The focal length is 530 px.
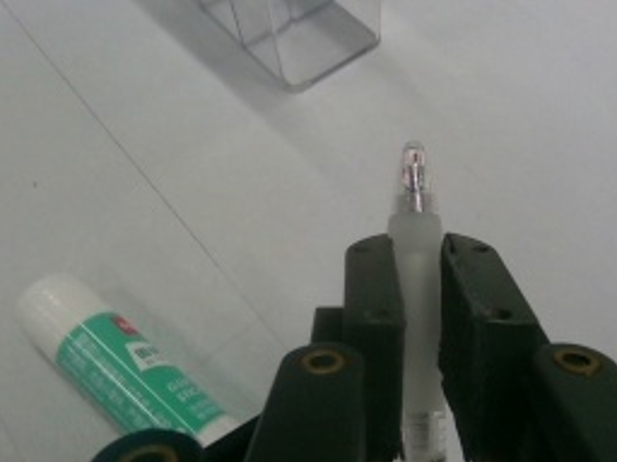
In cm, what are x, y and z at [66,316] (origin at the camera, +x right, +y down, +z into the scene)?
(-8.1, 2.9, 18.6)

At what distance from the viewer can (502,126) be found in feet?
0.775

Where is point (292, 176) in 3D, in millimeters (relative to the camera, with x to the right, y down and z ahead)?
(-6, -24, 235)

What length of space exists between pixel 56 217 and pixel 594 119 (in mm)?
245

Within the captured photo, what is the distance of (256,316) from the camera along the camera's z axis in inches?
8.03

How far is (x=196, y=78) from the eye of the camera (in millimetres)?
273

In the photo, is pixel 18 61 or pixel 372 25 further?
pixel 18 61

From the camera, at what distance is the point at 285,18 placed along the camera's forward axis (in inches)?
10.48

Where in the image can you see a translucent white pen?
(413,220)

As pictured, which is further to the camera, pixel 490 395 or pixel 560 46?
pixel 560 46

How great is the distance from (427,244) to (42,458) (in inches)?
6.54

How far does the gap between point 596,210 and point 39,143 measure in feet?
0.834

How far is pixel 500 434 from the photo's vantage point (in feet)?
0.231

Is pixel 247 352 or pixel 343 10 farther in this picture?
pixel 343 10

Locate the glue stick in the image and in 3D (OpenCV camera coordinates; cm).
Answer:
[119, 364], at (-6.0, 4.3, 17.4)

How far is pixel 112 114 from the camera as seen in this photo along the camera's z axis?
26.8 centimetres

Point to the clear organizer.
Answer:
(283,18)

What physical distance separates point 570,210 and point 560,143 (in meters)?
0.036

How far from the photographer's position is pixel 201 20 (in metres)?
0.295

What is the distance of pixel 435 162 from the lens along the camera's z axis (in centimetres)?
23.0
